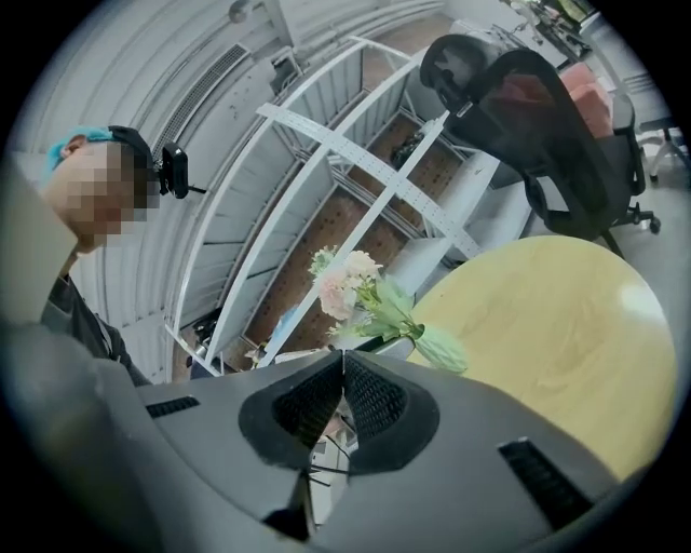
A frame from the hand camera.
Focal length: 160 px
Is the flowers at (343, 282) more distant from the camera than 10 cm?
yes

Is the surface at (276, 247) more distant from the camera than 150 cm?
no

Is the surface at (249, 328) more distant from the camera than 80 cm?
yes

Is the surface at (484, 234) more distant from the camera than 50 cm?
yes

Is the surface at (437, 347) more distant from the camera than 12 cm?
yes

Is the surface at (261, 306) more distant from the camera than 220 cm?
no

